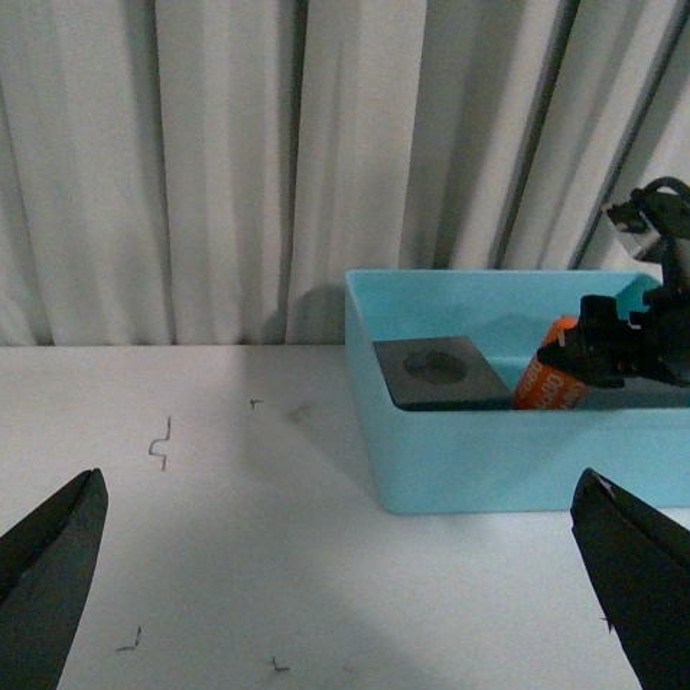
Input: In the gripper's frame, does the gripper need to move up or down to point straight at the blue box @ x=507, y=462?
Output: Down.
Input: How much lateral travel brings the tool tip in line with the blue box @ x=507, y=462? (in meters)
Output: Right 0.154 m.
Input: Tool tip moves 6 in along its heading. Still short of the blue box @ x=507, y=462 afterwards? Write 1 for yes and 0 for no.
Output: 1
